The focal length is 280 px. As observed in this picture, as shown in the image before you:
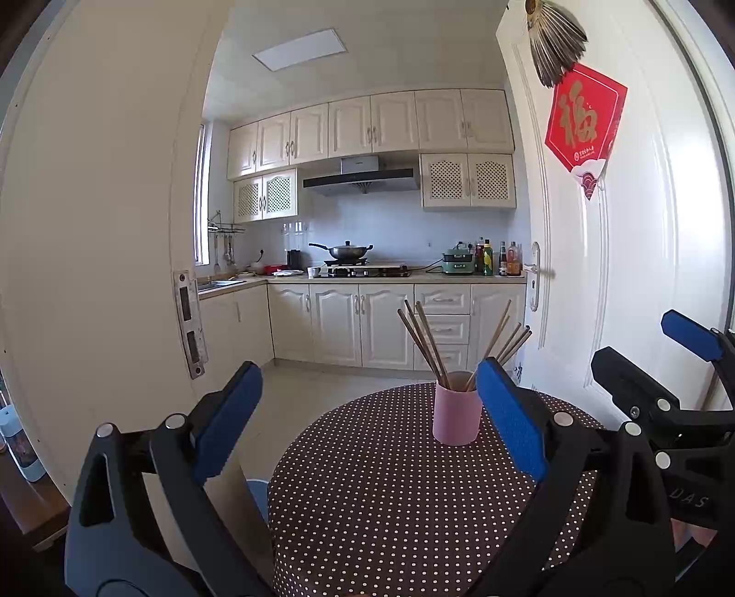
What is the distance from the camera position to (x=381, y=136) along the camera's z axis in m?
2.028

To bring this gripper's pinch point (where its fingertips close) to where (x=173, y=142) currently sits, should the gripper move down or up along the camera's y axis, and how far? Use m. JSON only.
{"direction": "up", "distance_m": 0.206}

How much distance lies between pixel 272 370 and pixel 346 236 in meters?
1.352

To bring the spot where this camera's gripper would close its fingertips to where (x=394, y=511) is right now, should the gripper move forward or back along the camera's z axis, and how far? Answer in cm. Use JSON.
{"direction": "forward", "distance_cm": 13.6}

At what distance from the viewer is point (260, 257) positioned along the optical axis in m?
2.849

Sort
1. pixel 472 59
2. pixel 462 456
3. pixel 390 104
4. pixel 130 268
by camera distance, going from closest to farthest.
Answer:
pixel 130 268
pixel 462 456
pixel 472 59
pixel 390 104

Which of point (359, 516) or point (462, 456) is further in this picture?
point (462, 456)

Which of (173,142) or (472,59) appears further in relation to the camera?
(472,59)

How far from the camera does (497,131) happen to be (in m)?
1.804

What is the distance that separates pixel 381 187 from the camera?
2.264 metres

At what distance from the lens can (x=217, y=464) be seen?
67 millimetres

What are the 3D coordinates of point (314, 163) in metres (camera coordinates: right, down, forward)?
(-0.464, -1.031, 2.235)

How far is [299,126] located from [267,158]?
1.358ft

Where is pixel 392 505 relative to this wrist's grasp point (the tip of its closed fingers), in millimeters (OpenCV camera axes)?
(28, 243, 148)

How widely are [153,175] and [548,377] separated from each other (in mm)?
1084

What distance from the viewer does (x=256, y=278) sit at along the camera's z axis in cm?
228.0

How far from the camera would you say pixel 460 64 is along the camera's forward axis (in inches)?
58.63

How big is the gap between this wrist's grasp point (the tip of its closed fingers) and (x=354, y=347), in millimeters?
2069

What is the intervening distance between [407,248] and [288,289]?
1.068 metres

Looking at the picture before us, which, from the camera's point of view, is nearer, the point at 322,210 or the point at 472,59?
the point at 472,59

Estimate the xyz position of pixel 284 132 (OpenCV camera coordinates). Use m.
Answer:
(-0.763, -1.370, 2.213)

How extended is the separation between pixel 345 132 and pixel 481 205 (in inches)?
48.58

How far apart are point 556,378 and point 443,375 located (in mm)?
574

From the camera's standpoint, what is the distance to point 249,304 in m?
2.024

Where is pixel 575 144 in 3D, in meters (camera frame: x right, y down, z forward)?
(0.550, -0.373, 0.542)

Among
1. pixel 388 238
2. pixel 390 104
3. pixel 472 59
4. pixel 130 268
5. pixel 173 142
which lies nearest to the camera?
pixel 130 268

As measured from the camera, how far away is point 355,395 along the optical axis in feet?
6.012
